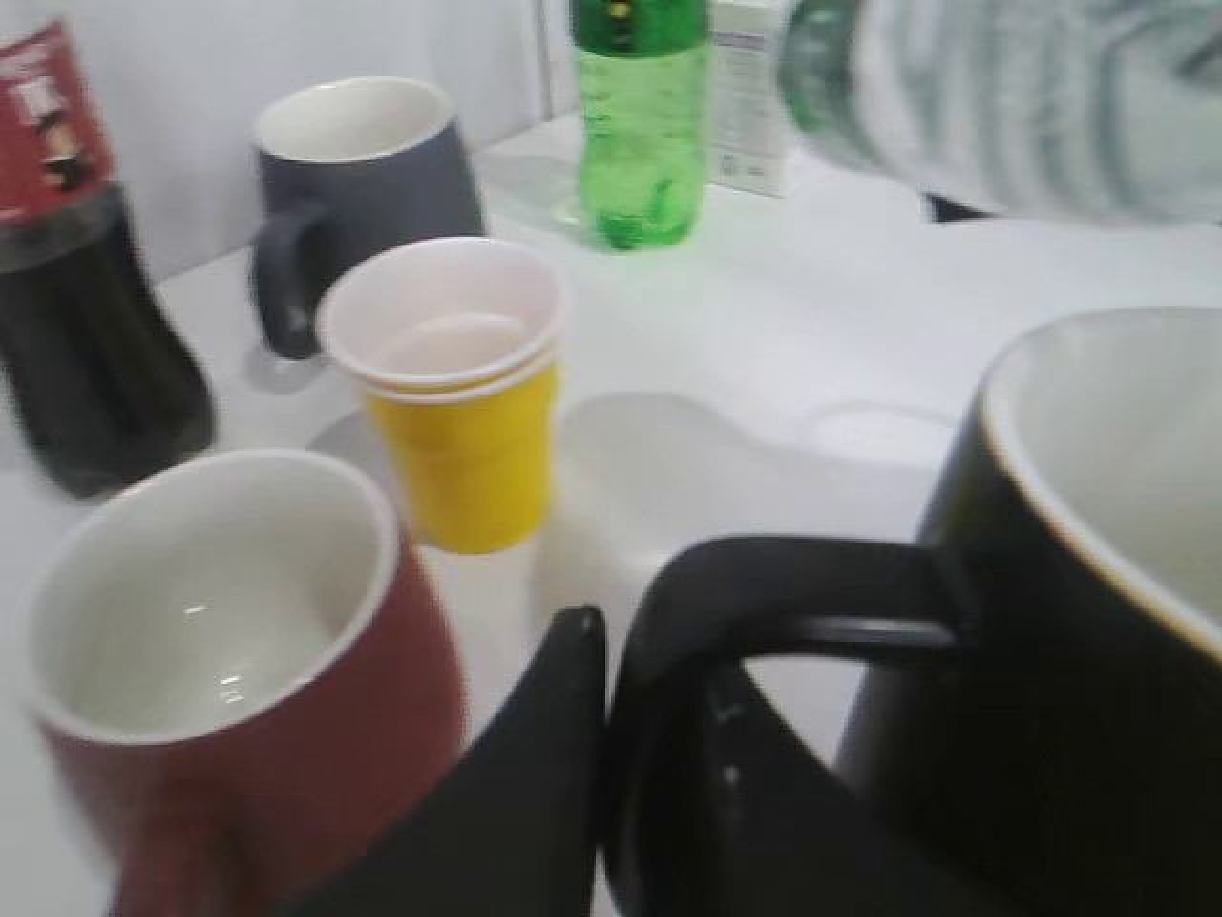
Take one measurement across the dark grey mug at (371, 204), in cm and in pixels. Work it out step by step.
Actual size ≈ 9.9 cm
Endpoints: (254, 238), (474, 175)
Size in the image = √((474 − 254)² + (238 − 175)²) = 229 px
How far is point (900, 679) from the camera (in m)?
0.095
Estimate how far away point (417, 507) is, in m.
0.307
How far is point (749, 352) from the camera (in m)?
0.388
